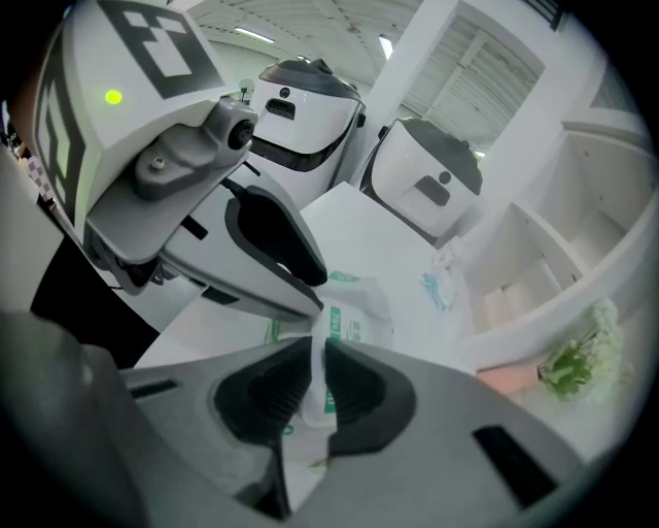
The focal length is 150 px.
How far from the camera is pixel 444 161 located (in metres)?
0.452

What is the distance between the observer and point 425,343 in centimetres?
19.7

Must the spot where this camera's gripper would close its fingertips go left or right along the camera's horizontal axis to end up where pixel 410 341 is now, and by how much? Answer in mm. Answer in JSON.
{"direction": "right", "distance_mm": 133}

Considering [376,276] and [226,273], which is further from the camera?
[376,276]

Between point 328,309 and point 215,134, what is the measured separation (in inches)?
5.63

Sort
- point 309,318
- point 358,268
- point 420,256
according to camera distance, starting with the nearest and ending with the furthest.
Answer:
point 309,318
point 358,268
point 420,256

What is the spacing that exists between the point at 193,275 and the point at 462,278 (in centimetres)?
53.9

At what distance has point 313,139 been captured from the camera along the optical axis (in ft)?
2.054

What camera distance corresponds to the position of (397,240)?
0.328m

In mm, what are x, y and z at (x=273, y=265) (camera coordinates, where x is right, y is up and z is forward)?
(-32, -2, 100)

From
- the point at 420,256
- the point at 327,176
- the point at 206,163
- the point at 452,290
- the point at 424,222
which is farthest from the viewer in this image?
the point at 327,176

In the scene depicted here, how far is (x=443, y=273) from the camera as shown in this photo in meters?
0.285

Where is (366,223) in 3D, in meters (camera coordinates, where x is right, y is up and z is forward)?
(0.093, 0.083, 0.317)

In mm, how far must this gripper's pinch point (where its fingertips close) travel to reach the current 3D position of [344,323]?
31

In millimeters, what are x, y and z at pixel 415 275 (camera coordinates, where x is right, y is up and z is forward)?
(185, -27, 280)

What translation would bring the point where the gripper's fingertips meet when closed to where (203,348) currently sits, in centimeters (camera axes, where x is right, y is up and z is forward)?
(-9.8, -2.3, 0.0)

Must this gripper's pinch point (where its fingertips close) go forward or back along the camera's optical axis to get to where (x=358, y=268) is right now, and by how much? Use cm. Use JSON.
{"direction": "forward", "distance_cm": 12.5}

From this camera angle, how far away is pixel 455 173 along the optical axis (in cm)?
46.2

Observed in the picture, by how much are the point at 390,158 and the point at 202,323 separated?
796 millimetres

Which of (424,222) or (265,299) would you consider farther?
(424,222)

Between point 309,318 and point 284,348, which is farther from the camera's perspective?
point 309,318

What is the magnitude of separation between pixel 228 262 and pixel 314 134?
79.9 centimetres

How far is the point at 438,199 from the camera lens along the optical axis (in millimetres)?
561

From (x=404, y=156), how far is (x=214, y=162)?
2.325 feet

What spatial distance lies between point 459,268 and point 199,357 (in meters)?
0.565

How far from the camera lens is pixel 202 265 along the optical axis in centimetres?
6.6

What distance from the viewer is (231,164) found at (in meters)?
0.091
